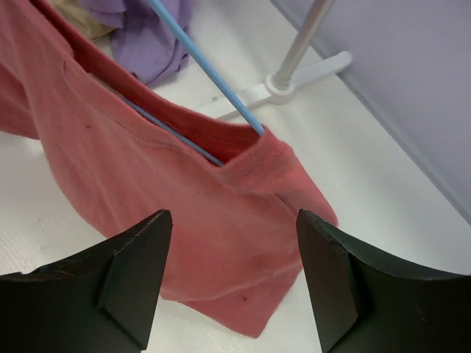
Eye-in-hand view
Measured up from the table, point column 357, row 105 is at 0 cm.
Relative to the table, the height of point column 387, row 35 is 10 cm.
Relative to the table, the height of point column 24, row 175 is 0 cm.
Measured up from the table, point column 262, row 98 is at 2 cm.
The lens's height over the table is 42 cm.
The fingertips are 28 cm off the table.
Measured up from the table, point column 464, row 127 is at 9 cm.
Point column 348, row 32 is 6 cm above the table.
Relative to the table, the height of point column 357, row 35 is 6 cm.
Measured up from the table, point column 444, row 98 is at 10 cm.
